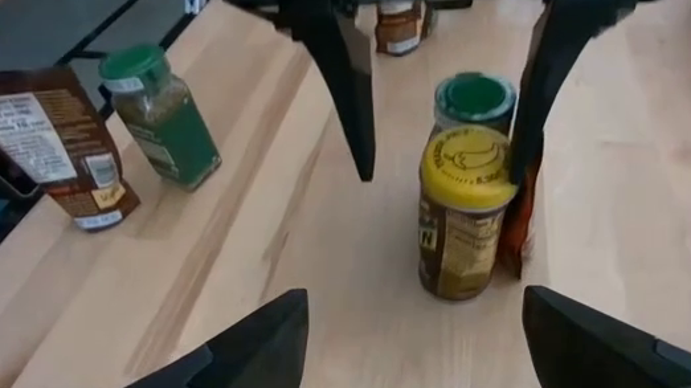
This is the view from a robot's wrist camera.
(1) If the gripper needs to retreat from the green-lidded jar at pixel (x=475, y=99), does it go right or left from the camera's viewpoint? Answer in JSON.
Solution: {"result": "left"}
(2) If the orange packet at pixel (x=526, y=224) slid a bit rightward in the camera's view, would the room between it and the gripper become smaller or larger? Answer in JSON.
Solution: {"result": "larger"}
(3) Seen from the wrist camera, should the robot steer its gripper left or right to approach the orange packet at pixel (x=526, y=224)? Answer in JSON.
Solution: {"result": "right"}
